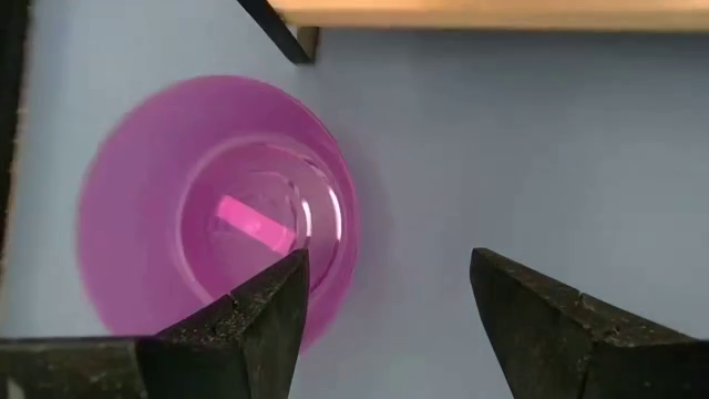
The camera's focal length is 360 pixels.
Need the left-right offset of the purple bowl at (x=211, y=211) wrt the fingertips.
Left by 89 millimetres.
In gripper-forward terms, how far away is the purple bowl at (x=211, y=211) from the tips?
83 millimetres.
